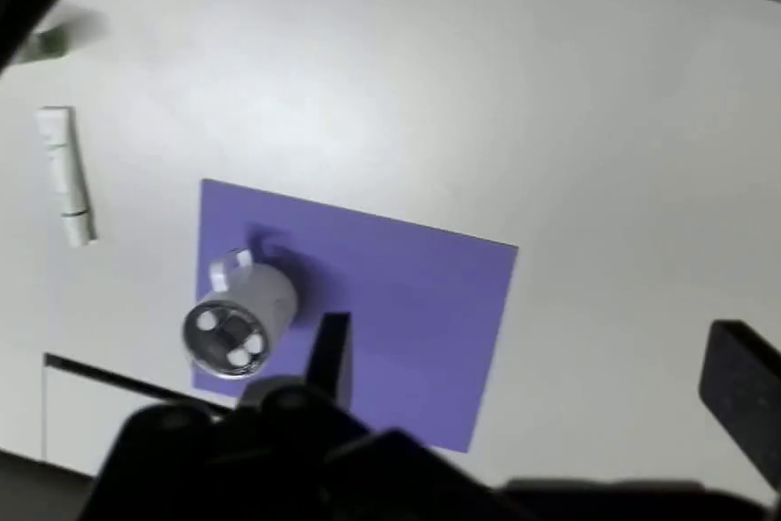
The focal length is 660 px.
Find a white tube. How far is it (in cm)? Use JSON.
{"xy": [53, 117], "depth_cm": 65.2}
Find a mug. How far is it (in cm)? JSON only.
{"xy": [236, 323], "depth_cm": 60.6}
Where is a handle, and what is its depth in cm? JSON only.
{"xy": [239, 256], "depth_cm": 66.8}
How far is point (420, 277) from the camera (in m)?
0.67
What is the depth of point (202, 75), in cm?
61.6
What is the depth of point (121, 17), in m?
0.61
